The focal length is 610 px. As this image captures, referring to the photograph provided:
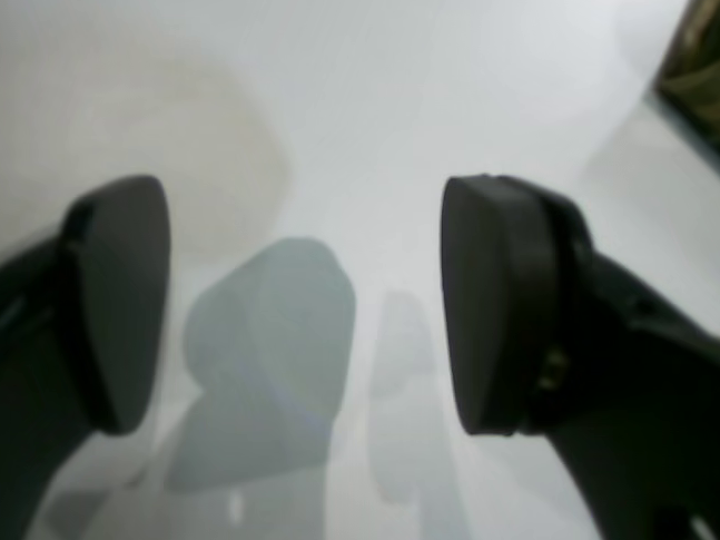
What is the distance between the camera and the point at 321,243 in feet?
0.48

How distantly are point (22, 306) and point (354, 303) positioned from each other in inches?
3.38

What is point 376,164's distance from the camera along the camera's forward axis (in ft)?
0.50

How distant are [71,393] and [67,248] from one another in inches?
0.79

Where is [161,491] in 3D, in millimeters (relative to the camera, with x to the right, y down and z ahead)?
(-42, 47, 127)

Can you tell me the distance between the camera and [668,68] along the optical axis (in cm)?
18.5

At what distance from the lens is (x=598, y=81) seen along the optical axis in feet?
0.58

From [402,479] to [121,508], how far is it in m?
0.06

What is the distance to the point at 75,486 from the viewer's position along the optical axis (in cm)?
12.2

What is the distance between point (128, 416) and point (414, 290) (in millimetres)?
81

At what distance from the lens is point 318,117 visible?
15.0cm

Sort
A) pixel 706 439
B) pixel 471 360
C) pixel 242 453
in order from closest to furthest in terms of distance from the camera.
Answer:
pixel 706 439, pixel 471 360, pixel 242 453

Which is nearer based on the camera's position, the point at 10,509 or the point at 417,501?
the point at 10,509

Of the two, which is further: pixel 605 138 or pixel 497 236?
pixel 605 138

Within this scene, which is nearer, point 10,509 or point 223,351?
point 10,509

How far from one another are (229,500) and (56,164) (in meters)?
0.08

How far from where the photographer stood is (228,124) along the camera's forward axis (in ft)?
0.47

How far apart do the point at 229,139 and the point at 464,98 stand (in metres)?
0.07

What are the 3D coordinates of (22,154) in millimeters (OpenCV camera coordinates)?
(-74, -25, 126)

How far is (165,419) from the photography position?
0.13 meters

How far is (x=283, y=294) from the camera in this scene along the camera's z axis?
0.464 feet

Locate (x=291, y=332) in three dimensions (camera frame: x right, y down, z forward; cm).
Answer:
(-1.6, 1.4, 14.1)

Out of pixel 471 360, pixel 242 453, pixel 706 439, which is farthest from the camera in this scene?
pixel 242 453
